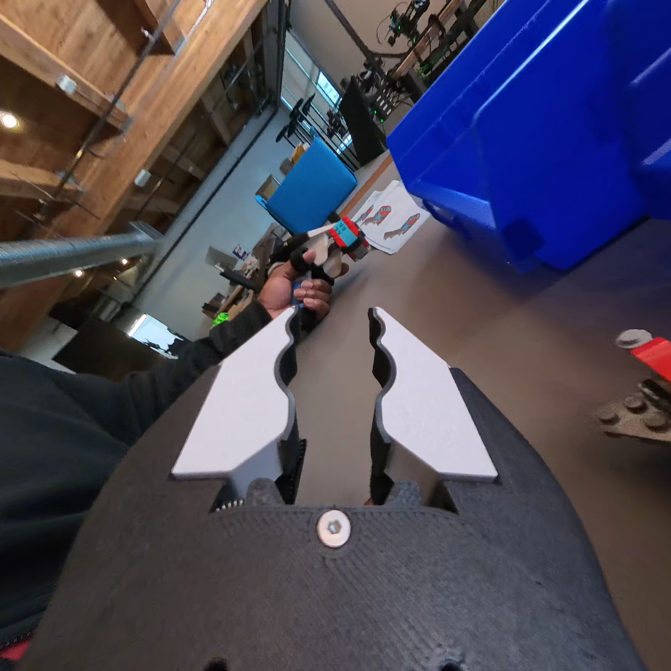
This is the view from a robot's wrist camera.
Guess how far point (x=122, y=538) is from the lens. Give it in m. Return JSON.
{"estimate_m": 0.05}
Guess how far point (x=49, y=274) is from the lens. Give it in m. Return JSON.
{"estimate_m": 3.31}
Guess how far point (x=47, y=348) is from the lens. Give it in m. Return JSON.
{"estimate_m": 4.72}
Guess how far point (x=73, y=267) is from the lens. Give it in m. Return JSON.
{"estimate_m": 3.67}
Guess how far point (x=138, y=89) is from the lens. Give it in m. Return JSON.
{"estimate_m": 3.80}
Guess how far point (x=589, y=330) is from the lens. Give it in m. Return JSON.
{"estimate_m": 0.13}
How far is point (x=119, y=379) from where the picture was taken, in m? Return JSON.
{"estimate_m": 2.18}
